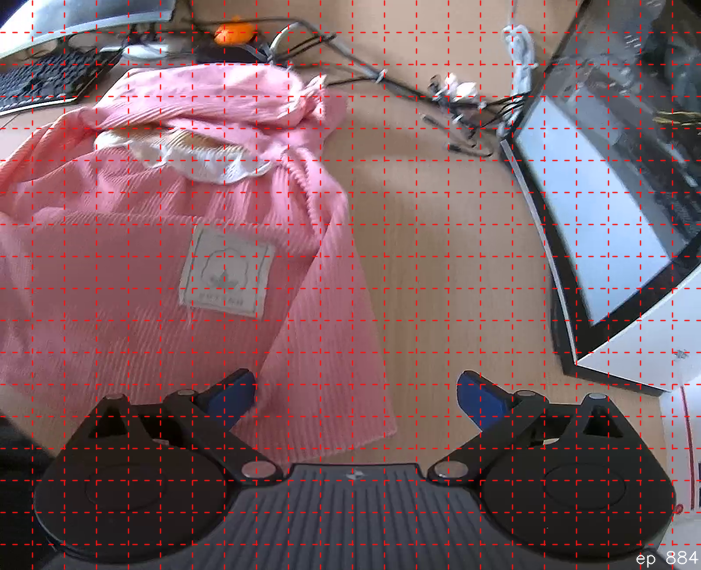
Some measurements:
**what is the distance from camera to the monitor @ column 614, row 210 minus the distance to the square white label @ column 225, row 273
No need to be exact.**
0.05 m

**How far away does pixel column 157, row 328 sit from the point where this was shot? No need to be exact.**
0.13 m

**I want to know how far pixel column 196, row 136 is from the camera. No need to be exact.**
0.21 m

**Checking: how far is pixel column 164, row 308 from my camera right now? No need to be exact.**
0.13 m

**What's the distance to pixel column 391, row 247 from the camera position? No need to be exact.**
0.24 m

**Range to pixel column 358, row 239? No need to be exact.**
0.24 m

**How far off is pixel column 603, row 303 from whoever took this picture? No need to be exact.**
0.20 m

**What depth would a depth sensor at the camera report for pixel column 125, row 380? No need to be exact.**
0.11 m

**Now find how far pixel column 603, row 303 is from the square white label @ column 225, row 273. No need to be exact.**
0.26 m

